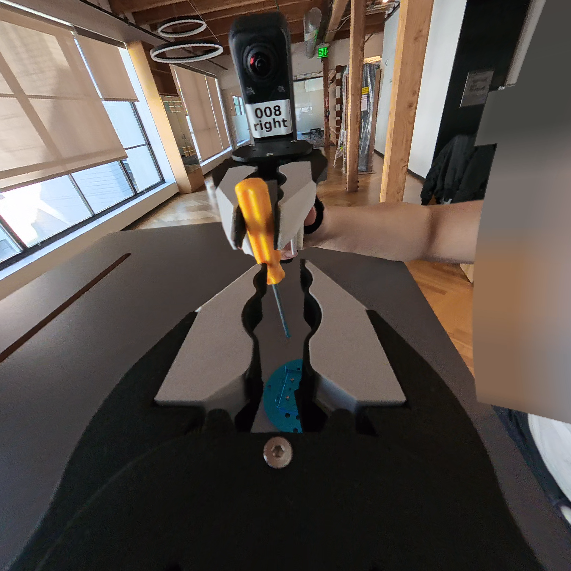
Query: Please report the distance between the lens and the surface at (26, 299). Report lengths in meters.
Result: ~0.464 metres
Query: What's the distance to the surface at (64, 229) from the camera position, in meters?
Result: ~3.534 metres
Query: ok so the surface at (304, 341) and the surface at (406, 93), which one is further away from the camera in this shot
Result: the surface at (406, 93)
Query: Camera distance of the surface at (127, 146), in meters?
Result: ~4.834 metres
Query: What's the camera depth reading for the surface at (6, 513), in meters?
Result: ~0.191 metres
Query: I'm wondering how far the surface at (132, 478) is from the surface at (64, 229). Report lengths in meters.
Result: ~4.836 metres
